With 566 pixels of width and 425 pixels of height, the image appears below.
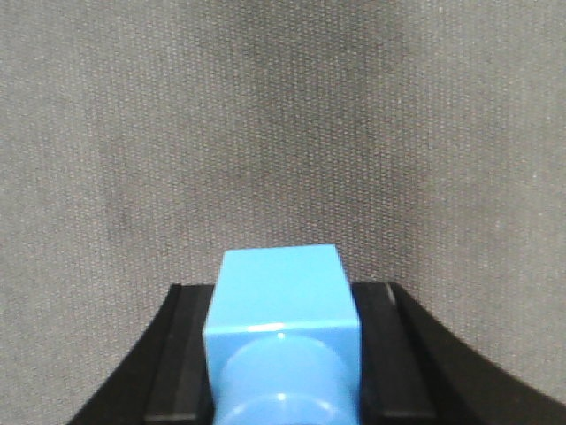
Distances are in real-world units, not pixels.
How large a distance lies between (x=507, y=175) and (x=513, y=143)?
1.3cm

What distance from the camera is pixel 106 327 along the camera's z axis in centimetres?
19.4

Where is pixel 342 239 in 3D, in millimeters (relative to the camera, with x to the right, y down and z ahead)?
(25, 18, 185)

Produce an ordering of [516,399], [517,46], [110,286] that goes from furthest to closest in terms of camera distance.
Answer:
[110,286], [517,46], [516,399]

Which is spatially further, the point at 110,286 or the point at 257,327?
the point at 110,286

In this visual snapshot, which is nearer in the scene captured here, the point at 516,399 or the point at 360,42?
the point at 516,399

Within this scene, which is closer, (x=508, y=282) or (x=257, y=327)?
(x=257, y=327)

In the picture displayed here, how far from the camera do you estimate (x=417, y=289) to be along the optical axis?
0.186 m

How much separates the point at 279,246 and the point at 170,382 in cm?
10.9

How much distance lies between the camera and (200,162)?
183 millimetres

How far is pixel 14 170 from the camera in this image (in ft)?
0.611

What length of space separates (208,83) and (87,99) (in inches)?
1.93

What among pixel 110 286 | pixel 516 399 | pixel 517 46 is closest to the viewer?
pixel 516 399

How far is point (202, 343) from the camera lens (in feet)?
0.288

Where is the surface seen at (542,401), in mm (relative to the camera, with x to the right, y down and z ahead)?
(38, 30, 66)

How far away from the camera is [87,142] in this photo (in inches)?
7.21

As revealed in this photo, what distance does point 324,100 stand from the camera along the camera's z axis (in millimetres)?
177

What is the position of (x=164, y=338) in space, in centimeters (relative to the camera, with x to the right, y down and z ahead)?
(-2.4, 2.8, 8.9)

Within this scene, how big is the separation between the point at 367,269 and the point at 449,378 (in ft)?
0.379

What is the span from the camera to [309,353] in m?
0.079

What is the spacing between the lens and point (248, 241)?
0.186 metres

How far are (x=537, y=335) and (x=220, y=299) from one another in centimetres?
15.5

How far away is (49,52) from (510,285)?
209 mm
